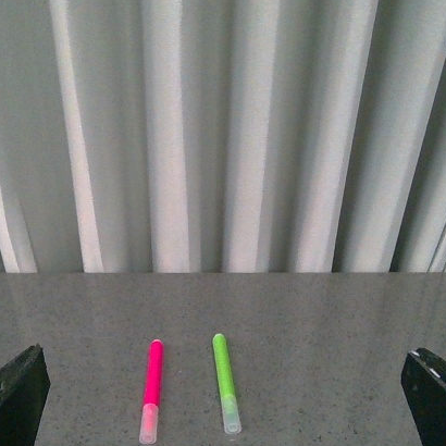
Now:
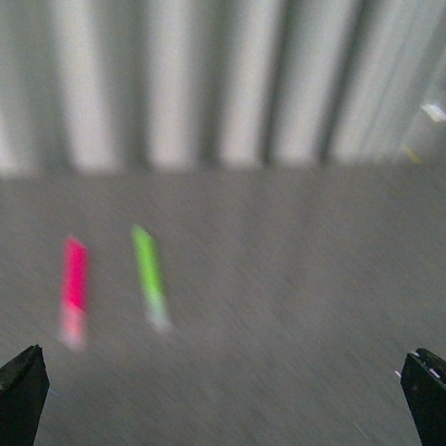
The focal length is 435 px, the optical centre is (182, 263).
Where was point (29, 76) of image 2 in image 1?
[124, 189]
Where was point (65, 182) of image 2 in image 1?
[147, 280]
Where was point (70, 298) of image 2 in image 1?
[144, 393]
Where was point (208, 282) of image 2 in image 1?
[279, 386]
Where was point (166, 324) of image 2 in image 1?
[237, 427]
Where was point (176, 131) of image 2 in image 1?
[252, 237]
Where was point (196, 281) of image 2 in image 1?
[267, 384]
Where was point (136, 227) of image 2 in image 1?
[210, 327]
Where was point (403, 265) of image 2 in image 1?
out of view
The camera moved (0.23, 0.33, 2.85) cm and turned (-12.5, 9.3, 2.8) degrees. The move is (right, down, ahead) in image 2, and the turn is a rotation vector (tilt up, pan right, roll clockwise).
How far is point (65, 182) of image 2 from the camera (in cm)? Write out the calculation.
Match in image 1: (147, 280)
Lens distortion: small
Without the rotation = (147, 280) rotated by (12.5, -9.3, -2.8) degrees = (72, 187)
Shift in x = 72 − 65 = 7 px, too small to triangulate
Depth by eye ≈ 60.4 cm
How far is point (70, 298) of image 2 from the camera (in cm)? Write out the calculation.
Match in image 1: (144, 393)
Lens distortion: small
Without the rotation = (144, 393) rotated by (12.5, -9.3, -2.8) degrees = (78, 300)
Shift in x = 78 − 70 = 8 px, too small to triangulate
Depth by eye ≈ 42.4 cm
